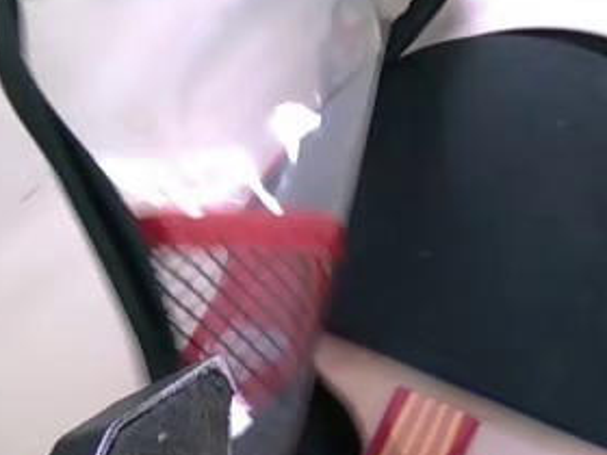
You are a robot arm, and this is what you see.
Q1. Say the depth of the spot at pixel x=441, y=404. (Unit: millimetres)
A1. 246 millimetres

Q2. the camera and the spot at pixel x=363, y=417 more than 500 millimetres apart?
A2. No

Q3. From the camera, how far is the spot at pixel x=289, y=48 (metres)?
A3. 0.325 metres

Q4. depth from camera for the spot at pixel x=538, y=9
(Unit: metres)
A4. 0.348 metres

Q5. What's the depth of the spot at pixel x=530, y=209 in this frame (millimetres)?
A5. 284 millimetres

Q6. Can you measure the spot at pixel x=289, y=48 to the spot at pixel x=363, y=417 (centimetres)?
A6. 14.7 centimetres

